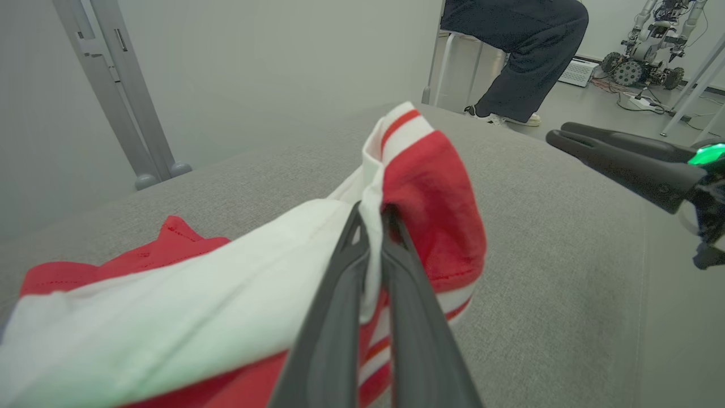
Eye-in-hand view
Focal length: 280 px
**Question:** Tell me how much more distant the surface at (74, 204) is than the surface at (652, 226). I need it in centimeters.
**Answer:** roughly 16.4 cm

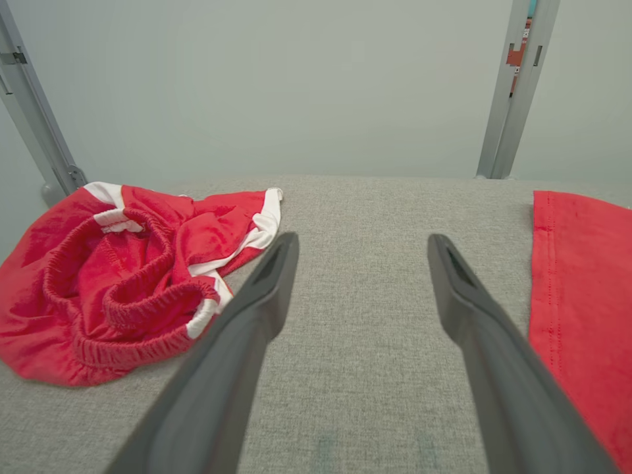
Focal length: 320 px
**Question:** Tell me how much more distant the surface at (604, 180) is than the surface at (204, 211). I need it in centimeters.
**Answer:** roughly 30.7 cm

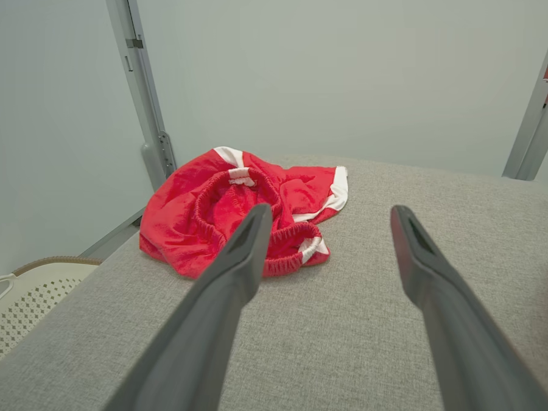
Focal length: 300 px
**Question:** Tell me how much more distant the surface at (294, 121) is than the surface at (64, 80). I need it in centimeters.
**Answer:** roughly 15.7 cm

